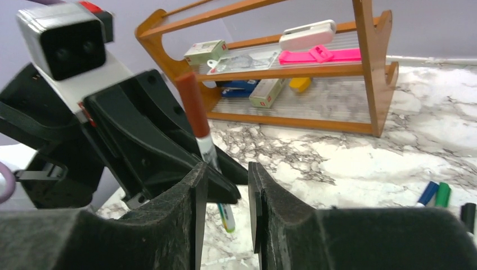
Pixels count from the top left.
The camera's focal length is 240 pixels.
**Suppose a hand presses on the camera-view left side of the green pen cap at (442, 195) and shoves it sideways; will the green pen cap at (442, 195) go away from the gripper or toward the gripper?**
away from the gripper

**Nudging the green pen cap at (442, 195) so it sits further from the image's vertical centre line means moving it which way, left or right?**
right

